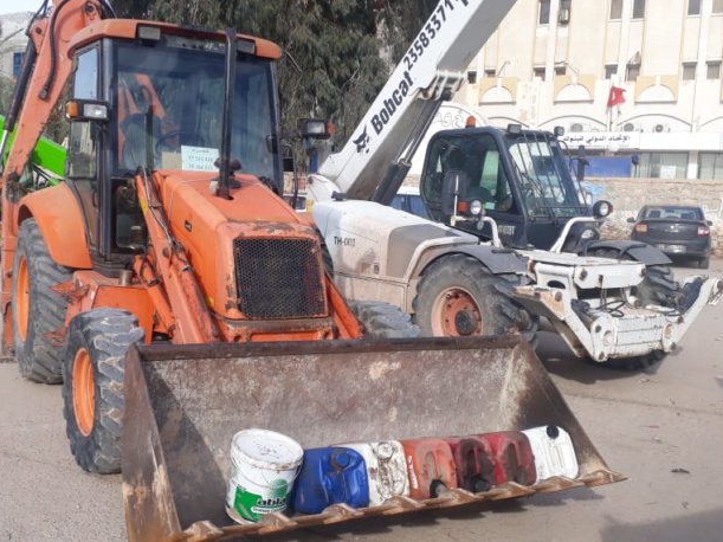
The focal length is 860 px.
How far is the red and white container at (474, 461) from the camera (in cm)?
462.9
